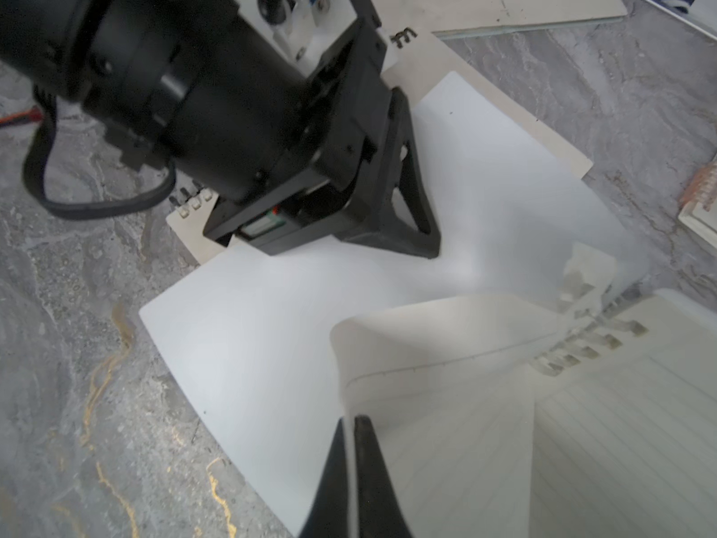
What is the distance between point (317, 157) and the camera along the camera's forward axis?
0.289 ft

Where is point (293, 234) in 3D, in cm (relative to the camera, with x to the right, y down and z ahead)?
(-2.8, -1.4, 12.7)

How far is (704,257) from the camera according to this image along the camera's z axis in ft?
0.74

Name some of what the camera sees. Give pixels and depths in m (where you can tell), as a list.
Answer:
- thin white lined paper page [433,400]
- pinkish wire spiral [703,184]
- grey marble-patterned tabletop [33,372]: 0.184 m

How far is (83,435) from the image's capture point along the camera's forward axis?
0.17 m

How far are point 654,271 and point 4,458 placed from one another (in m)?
0.43

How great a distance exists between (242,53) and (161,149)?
4.0cm

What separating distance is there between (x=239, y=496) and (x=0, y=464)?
0.14m

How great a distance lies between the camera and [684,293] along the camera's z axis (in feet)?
0.71

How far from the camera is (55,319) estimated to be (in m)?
0.19

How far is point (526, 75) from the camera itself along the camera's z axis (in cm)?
27.6

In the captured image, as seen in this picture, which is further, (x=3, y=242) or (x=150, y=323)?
(x=3, y=242)

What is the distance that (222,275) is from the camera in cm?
19.5

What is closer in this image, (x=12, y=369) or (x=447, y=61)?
(x=12, y=369)

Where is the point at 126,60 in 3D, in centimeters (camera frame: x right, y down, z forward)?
(-6.6, -5.5, 8.4)

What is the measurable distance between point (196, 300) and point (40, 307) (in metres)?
0.10

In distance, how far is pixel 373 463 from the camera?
0.07 meters

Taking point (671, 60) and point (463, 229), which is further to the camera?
point (671, 60)
